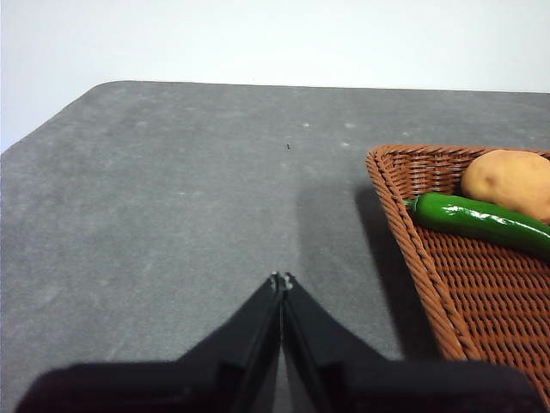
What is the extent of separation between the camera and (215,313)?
27.2cm

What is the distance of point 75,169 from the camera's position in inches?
17.25

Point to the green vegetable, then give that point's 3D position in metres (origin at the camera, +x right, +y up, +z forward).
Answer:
(481, 220), at (0.163, -0.011, 0.319)

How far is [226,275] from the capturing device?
0.999ft

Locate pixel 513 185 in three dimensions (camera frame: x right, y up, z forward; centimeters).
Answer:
(18.7, 1.7, 31.6)

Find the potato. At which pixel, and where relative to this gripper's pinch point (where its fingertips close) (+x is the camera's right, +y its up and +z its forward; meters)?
[509,182], offset (0.184, 0.047, 0.185)

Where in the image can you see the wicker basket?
(481, 293)

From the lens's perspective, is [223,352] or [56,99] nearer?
[223,352]

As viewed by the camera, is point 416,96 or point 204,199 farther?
point 416,96

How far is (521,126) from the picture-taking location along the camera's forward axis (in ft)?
1.982

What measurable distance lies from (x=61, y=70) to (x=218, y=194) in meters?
0.504

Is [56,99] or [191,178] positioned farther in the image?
[56,99]

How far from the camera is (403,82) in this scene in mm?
756

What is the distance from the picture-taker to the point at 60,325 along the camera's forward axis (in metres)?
0.259

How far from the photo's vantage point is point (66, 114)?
581 mm

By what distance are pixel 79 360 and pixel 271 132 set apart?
38.6 centimetres

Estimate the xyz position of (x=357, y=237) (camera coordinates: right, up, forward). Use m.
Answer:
(0.068, -0.027, 0.354)

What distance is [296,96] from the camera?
0.698m

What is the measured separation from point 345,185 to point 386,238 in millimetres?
98

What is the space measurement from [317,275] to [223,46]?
0.537 meters
